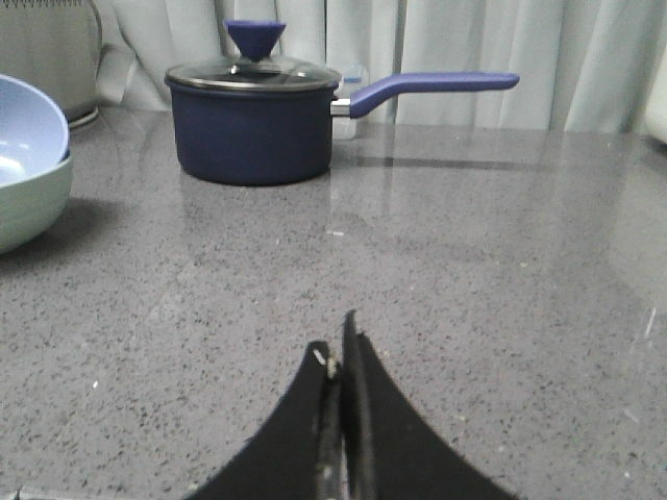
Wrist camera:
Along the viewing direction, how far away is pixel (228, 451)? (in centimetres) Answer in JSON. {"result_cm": 20}
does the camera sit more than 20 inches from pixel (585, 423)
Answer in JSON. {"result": false}
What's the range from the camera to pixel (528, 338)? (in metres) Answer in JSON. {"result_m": 0.28}
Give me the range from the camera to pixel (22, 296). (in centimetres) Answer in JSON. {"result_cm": 30}
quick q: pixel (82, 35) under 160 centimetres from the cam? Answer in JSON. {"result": true}
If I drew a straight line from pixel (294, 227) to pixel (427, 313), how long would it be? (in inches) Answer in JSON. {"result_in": 6}
